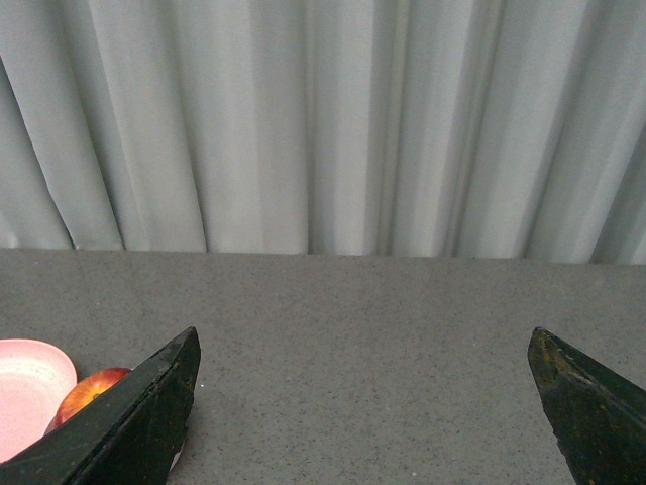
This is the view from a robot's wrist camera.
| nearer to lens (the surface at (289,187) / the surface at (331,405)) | surface at (331,405) |
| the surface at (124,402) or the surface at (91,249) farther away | surface at (91,249) |
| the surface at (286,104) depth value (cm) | 55.4 |
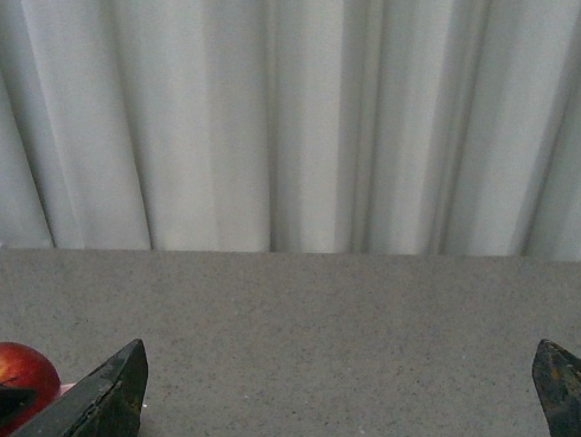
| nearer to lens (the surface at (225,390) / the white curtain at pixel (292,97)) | surface at (225,390) |
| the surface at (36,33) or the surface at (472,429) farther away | surface at (36,33) |
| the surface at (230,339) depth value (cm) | 51.3 |
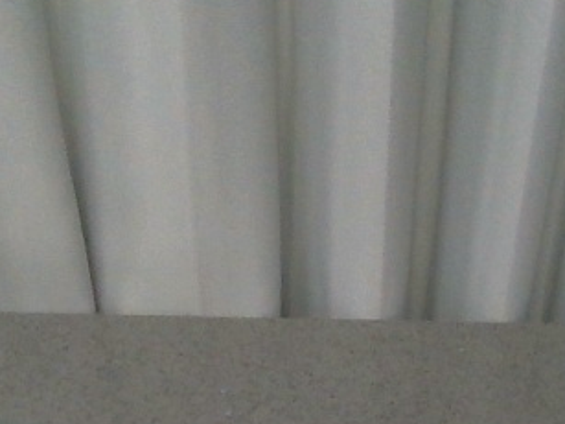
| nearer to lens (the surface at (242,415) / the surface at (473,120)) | surface at (242,415) |
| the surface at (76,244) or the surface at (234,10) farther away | surface at (76,244) |
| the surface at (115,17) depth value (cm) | 57.4 |
